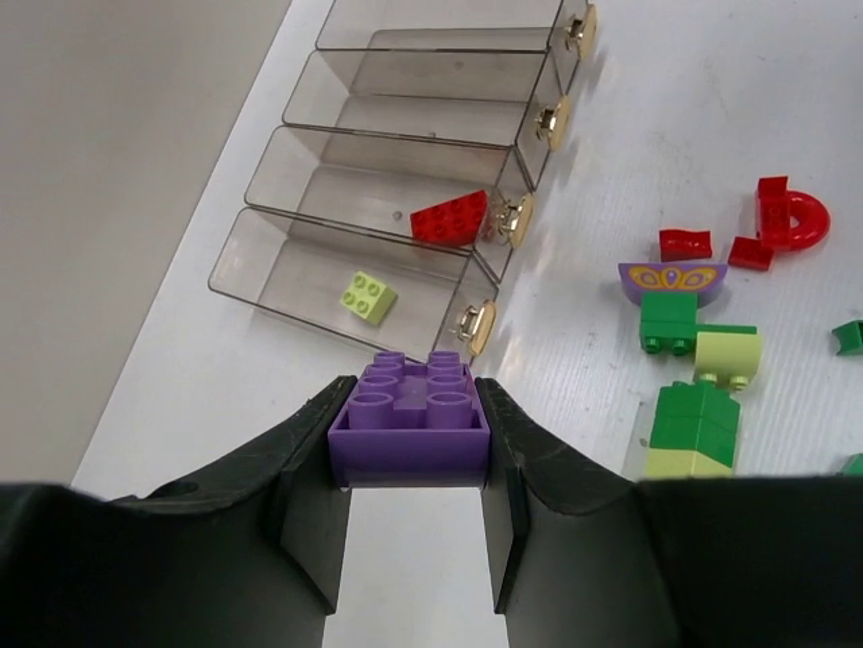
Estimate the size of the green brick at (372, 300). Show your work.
Actual size ≈ 3.7 cm
Endpoints: (349, 286), (388, 310)
Size in pixels = sqrt((388 - 349)^2 + (310 - 286)^2) = 46 px
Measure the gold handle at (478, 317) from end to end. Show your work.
Actual size ≈ 3.1 cm
Endpoints: (468, 343), (486, 301)
Size in pixels = sqrt((486 - 468)^2 + (343 - 301)^2) = 46 px
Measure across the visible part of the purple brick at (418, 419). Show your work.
Actual size ≈ 3.2 cm
Endpoints: (336, 419), (484, 419)
Size in pixels = 484 - 336 = 148 px
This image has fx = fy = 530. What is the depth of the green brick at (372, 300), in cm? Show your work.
Depth = focal length * actual size / size in pixels = 530 * 3.7 / 46 = 42.6 cm
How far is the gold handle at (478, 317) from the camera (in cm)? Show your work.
Depth = focal length * actual size / size in pixels = 530 * 3.1 / 46 = 35.7 cm
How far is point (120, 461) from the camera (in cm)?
49.8
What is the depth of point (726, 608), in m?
0.029
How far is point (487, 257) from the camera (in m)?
0.368
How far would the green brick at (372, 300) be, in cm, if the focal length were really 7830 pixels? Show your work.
Depth = focal length * actual size / size in pixels = 7830 * 3.7 / 46 = 629.8 cm
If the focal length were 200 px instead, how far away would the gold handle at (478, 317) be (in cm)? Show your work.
Depth = focal length * actual size / size in pixels = 200 * 3.1 / 46 = 13.5 cm
